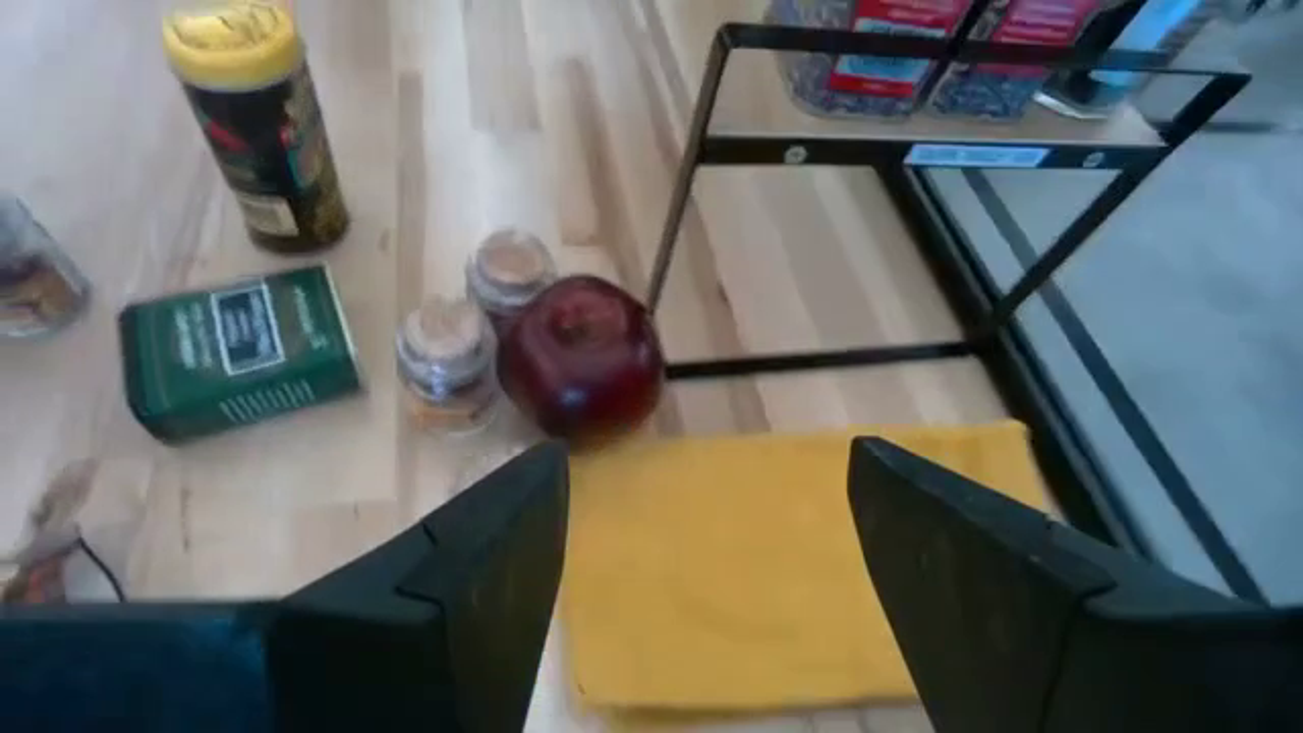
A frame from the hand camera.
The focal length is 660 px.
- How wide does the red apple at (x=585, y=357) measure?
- 6.2 centimeters
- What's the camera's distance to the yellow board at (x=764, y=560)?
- 28.2 centimeters
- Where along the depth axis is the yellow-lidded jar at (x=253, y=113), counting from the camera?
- 26.6 centimeters
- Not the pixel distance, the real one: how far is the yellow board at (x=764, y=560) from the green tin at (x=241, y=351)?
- 23.2 centimeters
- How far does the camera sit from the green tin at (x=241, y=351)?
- 26.4 centimeters
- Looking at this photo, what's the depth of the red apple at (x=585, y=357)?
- 24.7 centimeters
